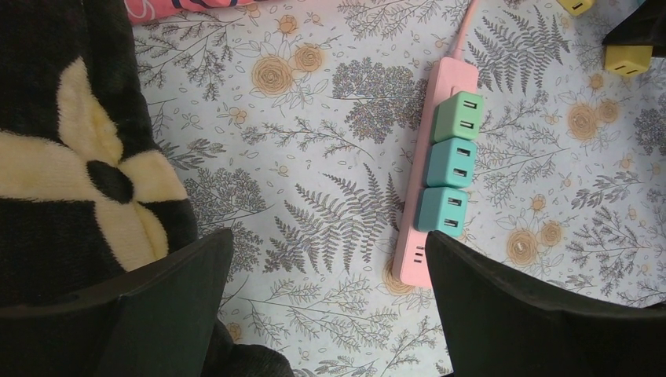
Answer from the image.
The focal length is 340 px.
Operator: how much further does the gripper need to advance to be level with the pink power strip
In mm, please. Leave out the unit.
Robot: 227
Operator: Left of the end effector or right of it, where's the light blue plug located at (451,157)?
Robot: right
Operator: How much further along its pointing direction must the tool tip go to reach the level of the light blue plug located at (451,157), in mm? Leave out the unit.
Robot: 122
